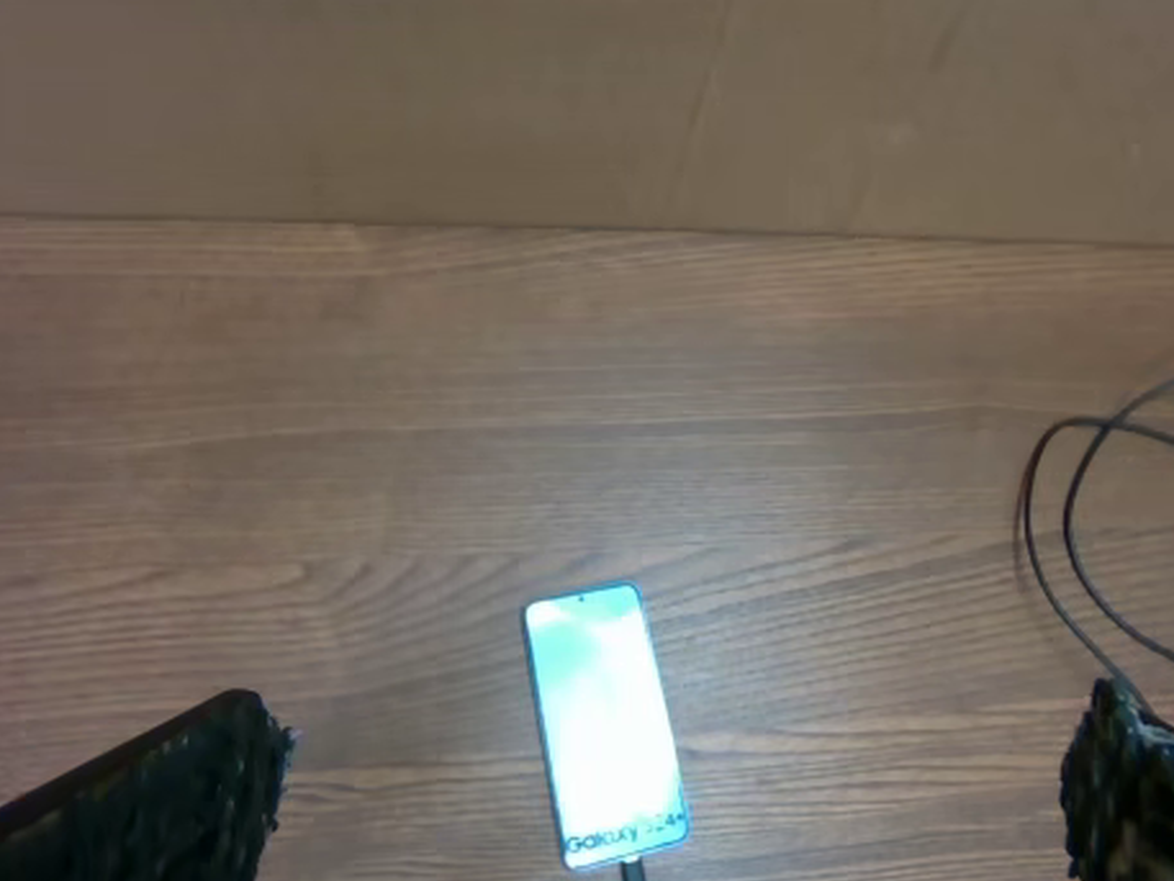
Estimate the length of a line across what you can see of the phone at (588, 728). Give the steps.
Real size ≈ 7.6 cm
Opposite edges: (543, 738), (666, 713)
Size in pixels = √((666 − 543)² + (738 − 713)²) = 126 px
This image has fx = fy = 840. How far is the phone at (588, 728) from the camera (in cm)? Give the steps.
Depth = focal length × real size ÷ size in pixels = 840 × 7.6 ÷ 126 = 50.7 cm
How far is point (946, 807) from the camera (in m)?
0.53
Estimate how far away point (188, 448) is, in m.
0.53
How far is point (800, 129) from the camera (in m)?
0.58
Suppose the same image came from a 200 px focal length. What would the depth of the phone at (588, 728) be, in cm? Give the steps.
Depth = focal length × real size ÷ size in pixels = 200 × 7.6 ÷ 126 = 12.1 cm
